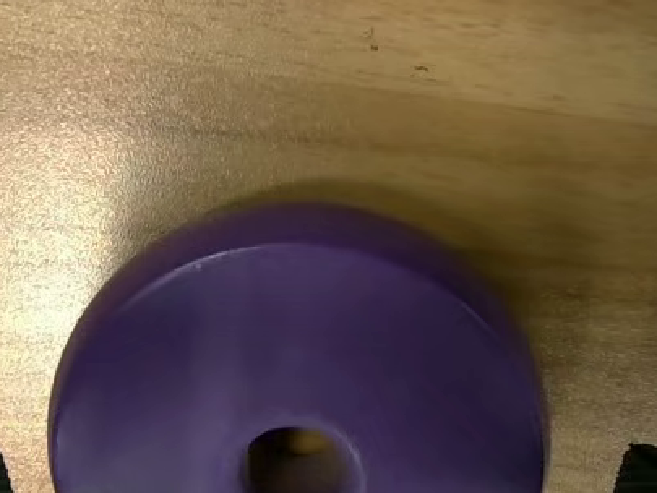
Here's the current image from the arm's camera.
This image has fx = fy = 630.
Let me know whether the spot at 523,313 is farther from the camera than 0.19 m. Answer: No
Let me know whether the spot at 99,211 is farther from the camera than 0.2 m. Answer: No
Let me know whether the spot at 586,185 is farther from the camera than 0.2 m. Answer: No
